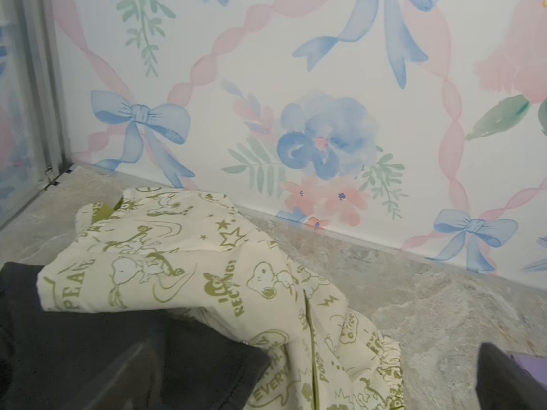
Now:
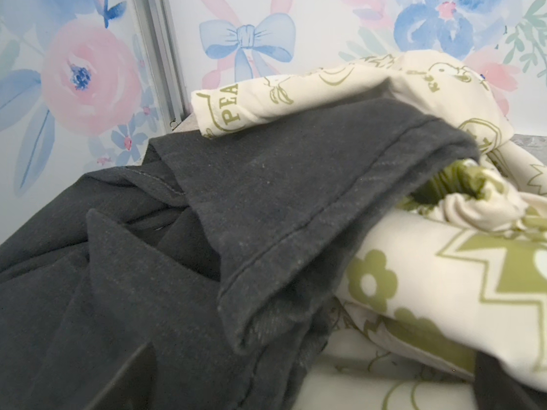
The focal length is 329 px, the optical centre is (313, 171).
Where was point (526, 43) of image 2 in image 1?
[376, 181]
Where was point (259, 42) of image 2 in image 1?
[152, 121]
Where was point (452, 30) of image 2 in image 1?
[324, 158]
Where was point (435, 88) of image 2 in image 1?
[240, 312]
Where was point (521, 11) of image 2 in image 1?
[375, 159]
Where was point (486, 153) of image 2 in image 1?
[278, 346]
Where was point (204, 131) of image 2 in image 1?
[45, 308]
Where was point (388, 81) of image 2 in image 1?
[201, 308]
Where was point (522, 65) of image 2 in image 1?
[372, 194]
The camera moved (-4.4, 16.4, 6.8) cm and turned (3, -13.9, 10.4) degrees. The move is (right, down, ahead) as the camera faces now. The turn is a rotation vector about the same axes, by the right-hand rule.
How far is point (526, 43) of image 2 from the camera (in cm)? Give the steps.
Match in image 1: (376, 181)
Lens distortion: small, but non-square pixels can throw off triangulation
Depth ≈ 42.2 cm
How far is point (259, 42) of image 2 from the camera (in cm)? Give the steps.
Match in image 1: (152, 121)
Lens distortion: small, but non-square pixels can throw off triangulation
Depth ≈ 47.3 cm
